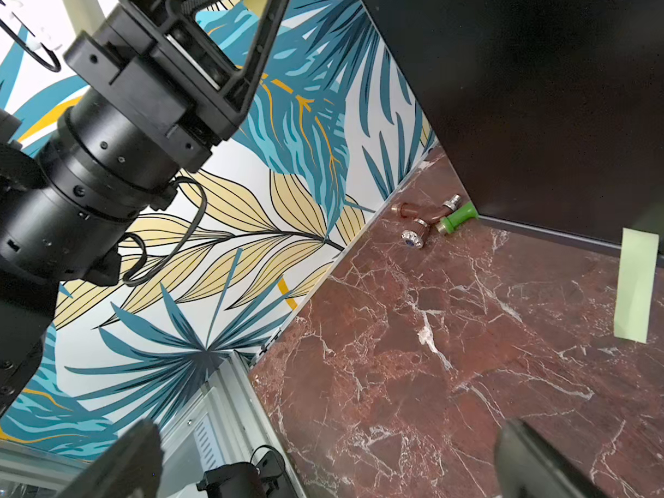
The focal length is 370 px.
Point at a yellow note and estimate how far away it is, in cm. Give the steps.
Position in the image: (639, 252)
Edge pixels: (629, 338), (641, 231)
Span in pixels = √((641 - 629)² + (338 - 231)²) = 108 px
True span ≈ 7.0 cm
Distance = focal length · true span / span in pixels = 370 · 7.0 / 108 = 24.0 cm
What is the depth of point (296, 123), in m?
0.617
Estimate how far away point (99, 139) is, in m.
0.178
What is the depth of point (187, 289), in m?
0.622
